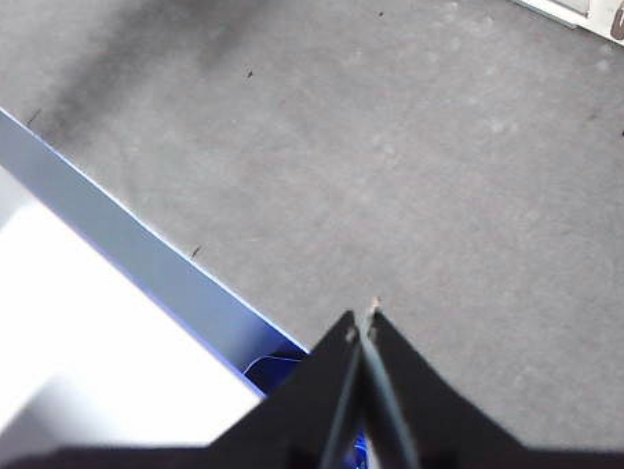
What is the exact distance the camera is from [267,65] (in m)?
0.53

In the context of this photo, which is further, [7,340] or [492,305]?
[7,340]

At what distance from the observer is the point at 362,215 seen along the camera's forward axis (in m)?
0.47

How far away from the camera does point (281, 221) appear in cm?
48.6

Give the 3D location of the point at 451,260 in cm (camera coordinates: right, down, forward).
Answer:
(9.9, 1.8, 43.5)

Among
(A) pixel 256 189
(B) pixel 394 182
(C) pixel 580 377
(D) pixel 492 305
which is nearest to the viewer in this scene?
(C) pixel 580 377

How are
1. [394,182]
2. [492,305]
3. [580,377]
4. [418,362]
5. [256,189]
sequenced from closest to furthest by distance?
[418,362] < [580,377] < [492,305] < [394,182] < [256,189]

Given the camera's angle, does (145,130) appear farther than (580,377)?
Yes

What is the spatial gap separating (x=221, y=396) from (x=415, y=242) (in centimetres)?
17.8

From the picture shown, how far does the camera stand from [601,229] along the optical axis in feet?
1.34

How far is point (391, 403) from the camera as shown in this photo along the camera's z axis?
0.09 metres

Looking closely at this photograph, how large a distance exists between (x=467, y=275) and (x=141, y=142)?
0.30 m

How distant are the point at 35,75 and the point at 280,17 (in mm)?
246

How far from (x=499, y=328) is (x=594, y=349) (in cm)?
6.0

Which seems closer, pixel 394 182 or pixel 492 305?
pixel 492 305

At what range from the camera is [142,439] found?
0.47 meters

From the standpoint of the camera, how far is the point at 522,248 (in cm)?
42.1

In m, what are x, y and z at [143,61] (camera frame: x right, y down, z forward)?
(-0.152, -0.157, 0.574)

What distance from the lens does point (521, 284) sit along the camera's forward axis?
16.36 inches

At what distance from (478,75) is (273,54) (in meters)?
0.18

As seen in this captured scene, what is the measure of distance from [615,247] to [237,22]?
0.37 meters

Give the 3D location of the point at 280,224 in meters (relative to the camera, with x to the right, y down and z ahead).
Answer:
(-0.024, -0.008, 0.486)

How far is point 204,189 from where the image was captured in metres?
0.52
